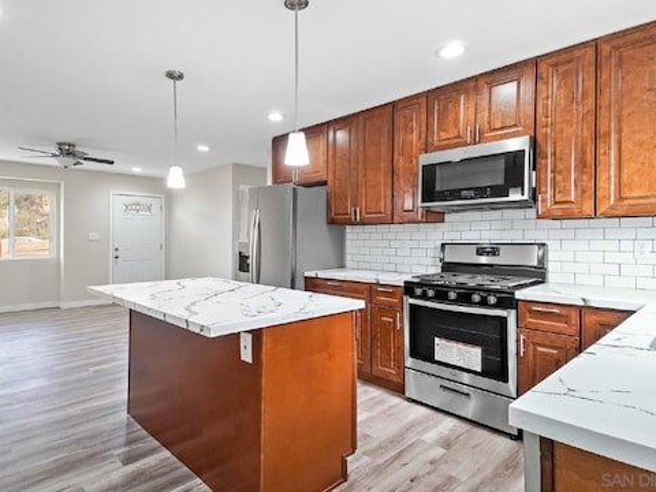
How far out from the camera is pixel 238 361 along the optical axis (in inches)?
74.3

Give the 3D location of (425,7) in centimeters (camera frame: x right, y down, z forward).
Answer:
(49, -121, 213)

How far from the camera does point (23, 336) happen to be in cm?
471

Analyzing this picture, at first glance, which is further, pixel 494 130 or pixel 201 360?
pixel 494 130

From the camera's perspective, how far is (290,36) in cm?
237

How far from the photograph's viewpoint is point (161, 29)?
2.25 meters

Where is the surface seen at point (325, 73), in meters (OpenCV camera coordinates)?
(-0.02, -1.21, 2.90)

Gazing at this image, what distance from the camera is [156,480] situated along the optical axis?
206 cm

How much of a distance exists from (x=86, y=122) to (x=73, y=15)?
2181 millimetres

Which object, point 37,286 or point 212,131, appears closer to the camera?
point 212,131

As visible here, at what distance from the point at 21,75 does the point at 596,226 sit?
4084mm

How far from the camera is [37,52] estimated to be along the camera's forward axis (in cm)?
246

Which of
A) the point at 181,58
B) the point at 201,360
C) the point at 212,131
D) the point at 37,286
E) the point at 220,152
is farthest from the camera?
the point at 37,286

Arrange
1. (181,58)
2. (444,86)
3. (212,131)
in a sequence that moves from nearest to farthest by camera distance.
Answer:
(181,58) < (444,86) < (212,131)

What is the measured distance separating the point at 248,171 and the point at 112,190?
2.67 metres

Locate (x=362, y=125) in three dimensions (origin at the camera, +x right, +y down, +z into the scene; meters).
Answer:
(0.30, -1.08, 3.73)

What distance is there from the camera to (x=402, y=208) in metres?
3.47

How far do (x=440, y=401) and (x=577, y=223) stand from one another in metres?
1.51

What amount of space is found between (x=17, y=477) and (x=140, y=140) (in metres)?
3.72

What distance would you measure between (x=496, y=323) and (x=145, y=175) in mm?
6806

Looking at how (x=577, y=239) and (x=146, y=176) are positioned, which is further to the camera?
(x=146, y=176)

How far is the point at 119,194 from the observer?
7.23 m

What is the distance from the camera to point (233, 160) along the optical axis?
6.11 meters
